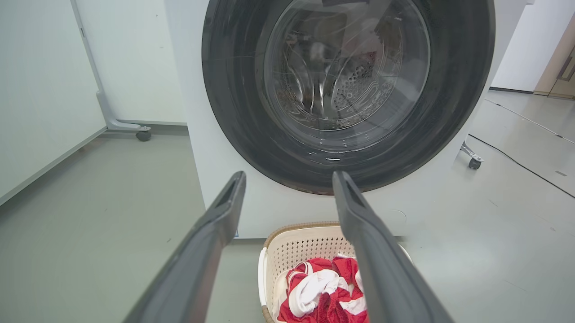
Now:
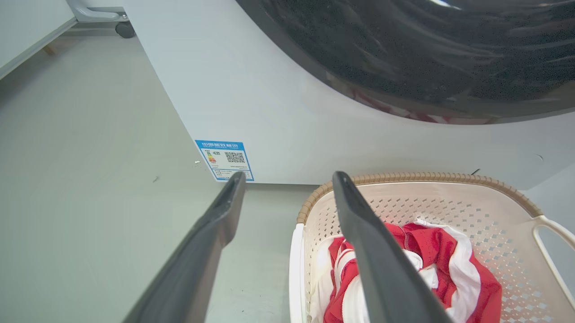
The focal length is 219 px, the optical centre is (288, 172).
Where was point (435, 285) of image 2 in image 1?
[346, 288]
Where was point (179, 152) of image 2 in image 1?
[187, 222]
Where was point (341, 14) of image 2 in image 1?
[279, 160]
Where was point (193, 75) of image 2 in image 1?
[217, 177]
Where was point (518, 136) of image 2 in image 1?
[375, 202]
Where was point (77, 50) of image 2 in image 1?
[104, 148]
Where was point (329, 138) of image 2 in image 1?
[283, 207]
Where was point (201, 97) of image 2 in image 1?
[219, 186]
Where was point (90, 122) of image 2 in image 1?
[119, 201]
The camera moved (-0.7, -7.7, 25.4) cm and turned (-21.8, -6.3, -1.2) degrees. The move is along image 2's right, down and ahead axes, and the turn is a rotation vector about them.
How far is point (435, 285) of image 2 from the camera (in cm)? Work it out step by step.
Match in image 1: (346, 288)
Lens distortion: small
With the camera's turn undone = (346, 288) rotated by (21.8, 6.3, 1.2) degrees = (363, 199)
Parallax in y = 199 - 285 = -86 px
Pixels from centre = 199 - 172 = 27 px
Depth = (focal length * move down - pixels from centre * move ahead) / parallax = (219 * (-7.7) - 27 * 25.4) / (-86) = (-1686.3 - 685.8) / (-86) = -2372.1 / (-86) = 27.6 cm
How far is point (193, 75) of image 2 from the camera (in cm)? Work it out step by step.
Match in image 1: (217, 177)
Lens distortion: small
With the camera's turn undone = (217, 177) rotated by (21.8, 6.3, 1.2) degrees = (240, 90)
Parallax in x = 240 - 193 = 47 px
Pixels from centre = 240 - 288 = -48 px
Depth = (focal length * move right - pixels from centre * move ahead) / parallax = (219 * (-0.7) - (-48) * 25.4) / 47 = (-153.3 - (-1219.2)) / 47 = 1065.9 / 47 = 22.7 cm
